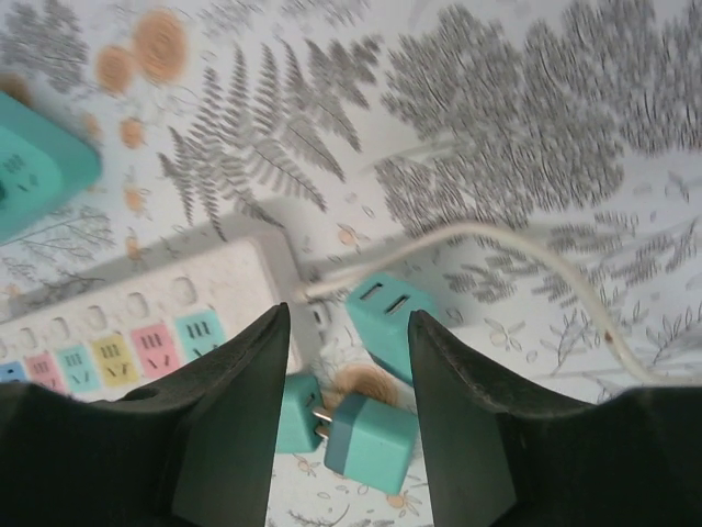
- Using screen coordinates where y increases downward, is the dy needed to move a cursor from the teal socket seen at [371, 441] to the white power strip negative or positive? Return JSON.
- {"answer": "negative"}
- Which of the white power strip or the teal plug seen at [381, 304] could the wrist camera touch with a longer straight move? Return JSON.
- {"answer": "the white power strip"}
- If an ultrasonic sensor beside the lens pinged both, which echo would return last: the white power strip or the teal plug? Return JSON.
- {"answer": "the white power strip"}
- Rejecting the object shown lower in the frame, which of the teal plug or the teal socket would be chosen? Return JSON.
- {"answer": "the teal plug"}
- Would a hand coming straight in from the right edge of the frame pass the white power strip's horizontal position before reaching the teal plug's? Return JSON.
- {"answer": "no"}
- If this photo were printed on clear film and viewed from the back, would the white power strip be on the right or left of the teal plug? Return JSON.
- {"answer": "right"}
